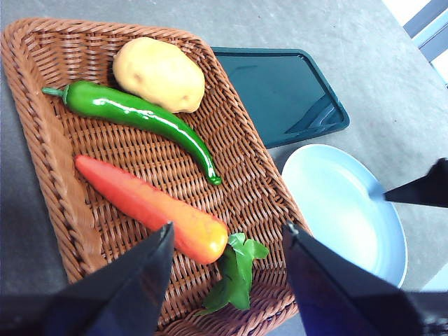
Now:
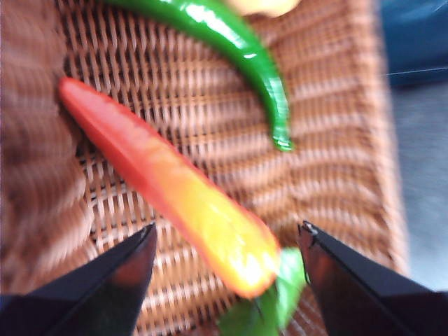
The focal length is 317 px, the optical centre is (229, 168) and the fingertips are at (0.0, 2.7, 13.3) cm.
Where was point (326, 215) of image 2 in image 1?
[258, 216]
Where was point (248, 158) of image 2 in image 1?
[197, 194]
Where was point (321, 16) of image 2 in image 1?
[217, 107]
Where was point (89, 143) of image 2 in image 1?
[94, 194]
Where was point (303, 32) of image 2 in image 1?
[210, 117]
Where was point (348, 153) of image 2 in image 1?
[256, 172]
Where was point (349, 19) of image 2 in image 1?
[231, 104]
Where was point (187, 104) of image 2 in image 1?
[150, 167]
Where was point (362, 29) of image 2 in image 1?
[239, 106]
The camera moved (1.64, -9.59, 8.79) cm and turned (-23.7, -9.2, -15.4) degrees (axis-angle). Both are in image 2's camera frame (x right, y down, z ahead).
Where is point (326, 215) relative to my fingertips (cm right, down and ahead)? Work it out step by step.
In image 1: (258, 216)
Lens distortion: small
With the camera's turn undone = (258, 216) rotated by (23.7, 9.2, 15.4) degrees = (315, 97)
Disparity in y = 97 - 215 = -118 px
Pixels from centre = 97 - 168 = -71 px
Depth = (focal length · move down - pixels from centre · move ahead) / disparity = (317 · (-9.59) - (-71) · 8.79) / (-118) = (-3040.03 - (-624.09)) / (-118) = -2415.94 / (-118) = 20.5 cm
Right of the camera = (x - centre x) · depth / focal length = (326 - 229) · 20.5 / 317 = 6.3 cm
Down from the camera = (y - centre y) · depth / focal length = (215 - 168) · 20.5 / 317 = 3.0 cm
From the fingertips = (right, down, depth) - fingertips = (6.3, 3.0, 20.5) - (0.0, 2.7, 13.3) = (6.3, 0.3, 7.2) cm
If I closed now, would that point be between the fingertips? no
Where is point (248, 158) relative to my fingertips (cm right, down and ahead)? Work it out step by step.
In image 1: (197, 194)
Lens distortion: small
With the camera's turn undone = (197, 194) rotated by (23.7, 9.2, 15.4) degrees = (260, 57)
Disparity in y = 57 - 158 = -101 px
Pixels from centre = 57 - 168 = -111 px
Depth = (focal length · move down - pixels from centre · move ahead) / disparity = (317 · (-9.59) - (-111) · 8.79) / (-101) = (-3040.03 - (-975.69)) / (-101) = -2064.34 / (-101) = 20.4 cm
Right of the camera = (x - centre x) · depth / focal length = (248 - 229) · 20.4 / 317 = 1.2 cm
Down from the camera = (y - centre y) · depth / focal length = (158 - 168) · 20.4 / 317 = -0.6 cm
From the fingertips = (right, down, depth) - fingertips = (1.2, -0.6, 20.4) - (0.0, 2.7, 13.3) = (1.2, -3.3, 7.1) cm
If I closed now, would that point be between the fingertips? no
